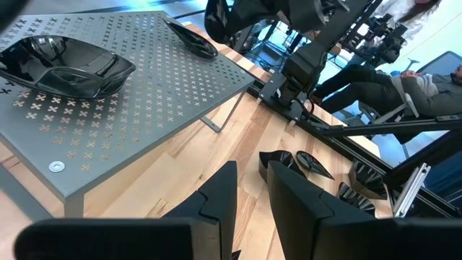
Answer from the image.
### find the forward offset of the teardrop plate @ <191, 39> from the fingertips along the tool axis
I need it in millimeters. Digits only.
294

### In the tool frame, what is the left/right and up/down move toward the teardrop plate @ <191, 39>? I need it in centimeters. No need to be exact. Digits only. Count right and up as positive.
[-7, 7]

